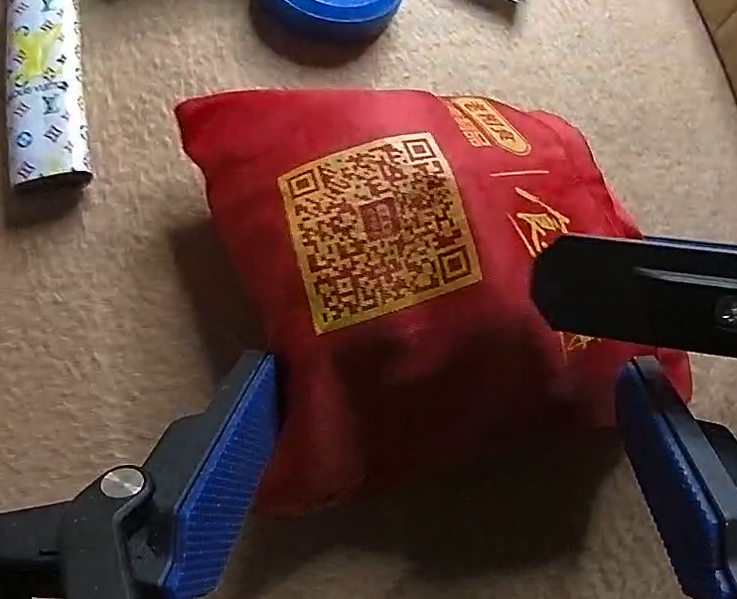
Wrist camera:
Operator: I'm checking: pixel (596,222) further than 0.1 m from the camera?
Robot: yes
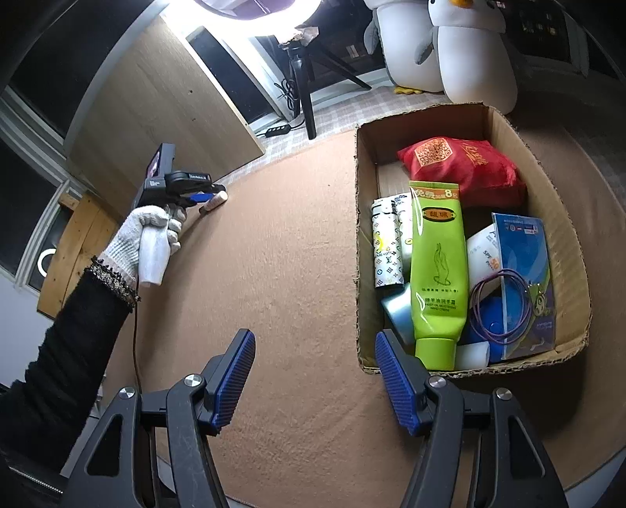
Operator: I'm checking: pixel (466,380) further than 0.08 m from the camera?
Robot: yes
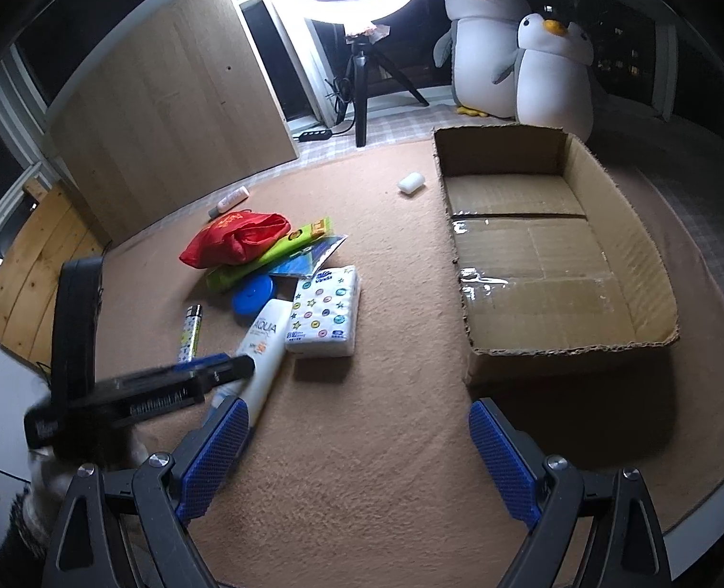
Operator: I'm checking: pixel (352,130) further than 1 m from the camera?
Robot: no
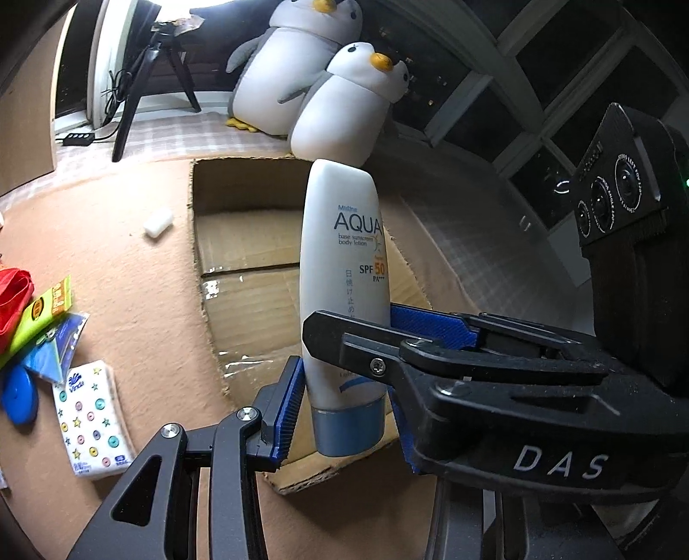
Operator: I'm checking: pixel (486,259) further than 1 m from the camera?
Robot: no
